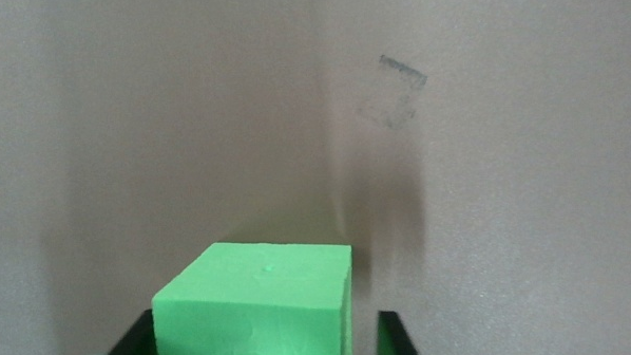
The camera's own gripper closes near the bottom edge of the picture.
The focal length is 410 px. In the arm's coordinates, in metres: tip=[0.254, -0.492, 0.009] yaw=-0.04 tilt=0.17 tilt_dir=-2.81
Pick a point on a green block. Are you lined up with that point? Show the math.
Green block: at (255, 348)
Where the gripper would land: (271, 338)
Offset right in the picture ≈ 0.006 m (measured in the arm's xy plane; from this camera angle, the point appears left of the landing spot)
Offset up in the picture ≈ 0.021 m (measured in the arm's xy plane; from this camera angle, the point appears below the landing spot)
Picture right, in the arm's axes = (cos(yaw), sin(yaw)) = (cos(-0.04), sin(-0.04)) = (0.999, -0.040)
Picture up, in the arm's axes = (-sin(yaw), cos(yaw)) = (0.040, 0.999)
Move = offset right × picture right + offset up × picture up = 0.006 × (0.999, -0.040) + 0.021 × (0.040, 0.999) = (0.007, 0.021) m
New position = tip + move = (0.254, -0.492) + (0.007, 0.021) = (0.261, -0.471) m
Distance to move = √(0.007² + 0.021²) = 0.022 m
Lined up (within 0.02 m)? 0.022 ≥ 0.02, so no
